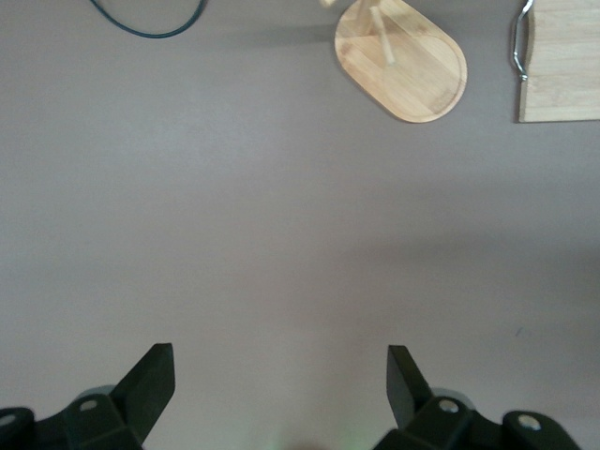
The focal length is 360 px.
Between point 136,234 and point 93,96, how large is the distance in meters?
0.238

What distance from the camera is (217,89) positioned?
580 mm

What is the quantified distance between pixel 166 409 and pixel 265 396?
19.8 centimetres

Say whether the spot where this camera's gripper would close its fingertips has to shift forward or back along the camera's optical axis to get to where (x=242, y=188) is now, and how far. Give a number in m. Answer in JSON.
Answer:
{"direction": "forward", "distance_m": 0.445}

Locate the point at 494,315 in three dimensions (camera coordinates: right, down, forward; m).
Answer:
(0.336, 0.152, 0.634)

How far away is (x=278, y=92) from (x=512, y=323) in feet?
1.848

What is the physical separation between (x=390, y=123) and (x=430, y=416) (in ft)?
1.764

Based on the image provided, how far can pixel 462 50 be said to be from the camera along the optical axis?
0.555 m

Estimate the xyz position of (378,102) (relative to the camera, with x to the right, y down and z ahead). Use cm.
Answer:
(11.9, -20.0, 57.4)

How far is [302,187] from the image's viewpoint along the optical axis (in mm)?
605

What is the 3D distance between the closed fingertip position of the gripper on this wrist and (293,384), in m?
0.560

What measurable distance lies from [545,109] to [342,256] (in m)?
0.387

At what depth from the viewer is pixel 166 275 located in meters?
0.644

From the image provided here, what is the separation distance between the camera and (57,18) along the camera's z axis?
0.570 meters

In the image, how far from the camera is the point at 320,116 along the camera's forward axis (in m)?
0.582

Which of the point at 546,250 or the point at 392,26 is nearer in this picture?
the point at 392,26

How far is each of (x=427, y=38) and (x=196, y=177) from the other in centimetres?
42.4

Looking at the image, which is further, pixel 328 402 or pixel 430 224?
pixel 328 402

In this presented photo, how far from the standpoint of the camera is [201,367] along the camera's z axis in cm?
67.7

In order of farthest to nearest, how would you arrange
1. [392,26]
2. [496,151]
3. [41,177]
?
[41,177], [496,151], [392,26]

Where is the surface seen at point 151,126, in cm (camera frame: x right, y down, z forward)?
(-25.0, -17.0, 59.6)

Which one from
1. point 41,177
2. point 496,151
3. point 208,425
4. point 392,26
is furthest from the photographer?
point 208,425

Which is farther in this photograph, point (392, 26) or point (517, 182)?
point (517, 182)

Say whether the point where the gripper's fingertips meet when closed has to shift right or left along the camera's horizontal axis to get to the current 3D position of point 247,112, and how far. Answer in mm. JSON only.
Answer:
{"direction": "left", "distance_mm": 80}

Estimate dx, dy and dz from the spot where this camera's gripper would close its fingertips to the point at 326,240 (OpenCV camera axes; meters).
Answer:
(0.051, -0.043, 0.456)

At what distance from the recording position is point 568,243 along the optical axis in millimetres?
604

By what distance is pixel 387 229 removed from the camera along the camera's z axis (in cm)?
61.2
